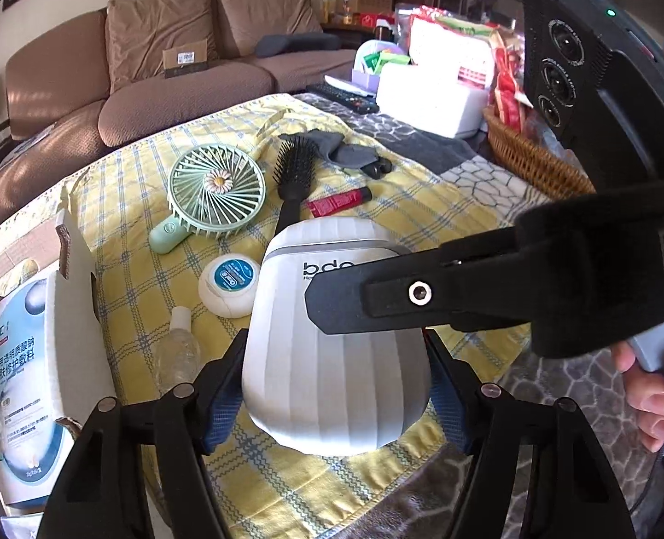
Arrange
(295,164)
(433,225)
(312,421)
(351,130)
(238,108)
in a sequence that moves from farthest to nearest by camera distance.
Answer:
(238,108)
(351,130)
(295,164)
(433,225)
(312,421)

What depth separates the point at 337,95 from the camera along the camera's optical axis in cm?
46.4

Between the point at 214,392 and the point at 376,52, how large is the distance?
0.61 metres

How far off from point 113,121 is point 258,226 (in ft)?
2.73

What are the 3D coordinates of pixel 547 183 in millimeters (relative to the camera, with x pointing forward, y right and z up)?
(267, 268, 106)

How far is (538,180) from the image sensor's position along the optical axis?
0.28 meters

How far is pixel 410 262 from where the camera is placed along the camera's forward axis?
0.214 feet

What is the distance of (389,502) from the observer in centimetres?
10.6

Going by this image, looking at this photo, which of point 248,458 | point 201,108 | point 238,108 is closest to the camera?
point 248,458

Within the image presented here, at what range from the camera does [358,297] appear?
7.4cm

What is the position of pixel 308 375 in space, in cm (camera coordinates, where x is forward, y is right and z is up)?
(8.5, -0.7, -3.3)

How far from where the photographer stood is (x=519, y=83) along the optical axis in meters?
0.29

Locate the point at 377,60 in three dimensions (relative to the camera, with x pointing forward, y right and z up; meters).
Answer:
(0.453, 0.090, 0.418)

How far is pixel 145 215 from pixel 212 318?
0.15 metres

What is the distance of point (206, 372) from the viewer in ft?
0.28

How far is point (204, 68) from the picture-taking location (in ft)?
2.43

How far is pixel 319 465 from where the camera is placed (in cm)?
11.8

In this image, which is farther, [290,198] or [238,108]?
[238,108]

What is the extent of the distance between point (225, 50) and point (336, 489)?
1603 mm

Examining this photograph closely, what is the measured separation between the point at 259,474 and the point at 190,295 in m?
0.13

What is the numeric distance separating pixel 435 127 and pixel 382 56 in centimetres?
21.7

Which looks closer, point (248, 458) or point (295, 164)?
point (248, 458)

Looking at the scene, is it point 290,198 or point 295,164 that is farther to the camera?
point 295,164
